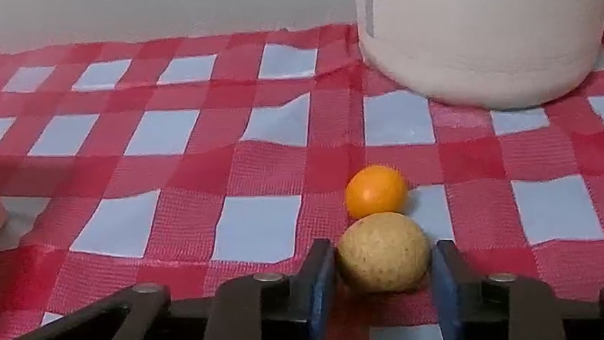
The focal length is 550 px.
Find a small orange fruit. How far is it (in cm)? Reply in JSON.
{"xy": [378, 189], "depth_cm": 18.7}
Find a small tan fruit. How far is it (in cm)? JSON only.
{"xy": [382, 252], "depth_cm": 15.0}
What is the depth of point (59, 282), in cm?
16.7
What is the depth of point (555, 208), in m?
0.199
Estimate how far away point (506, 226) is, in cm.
19.2
